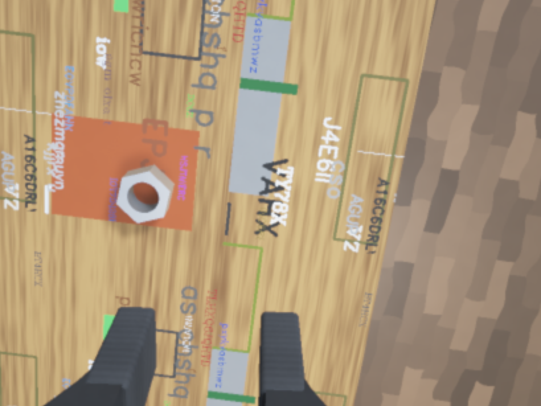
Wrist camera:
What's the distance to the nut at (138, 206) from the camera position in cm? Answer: Approximately 31.9 centimeters.
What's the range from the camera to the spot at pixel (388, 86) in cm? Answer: Approximately 30.3 centimeters.
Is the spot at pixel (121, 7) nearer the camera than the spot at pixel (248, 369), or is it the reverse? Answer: The spot at pixel (121, 7).
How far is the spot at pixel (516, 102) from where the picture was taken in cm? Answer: Approximately 30.5 centimeters.
